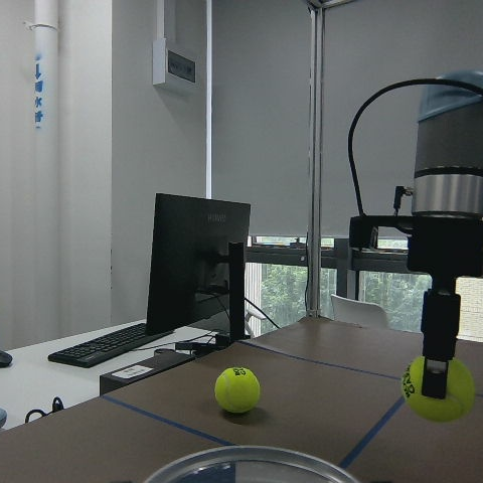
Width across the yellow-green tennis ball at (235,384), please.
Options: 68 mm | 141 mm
68 mm
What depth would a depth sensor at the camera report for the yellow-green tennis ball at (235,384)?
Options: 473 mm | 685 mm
685 mm
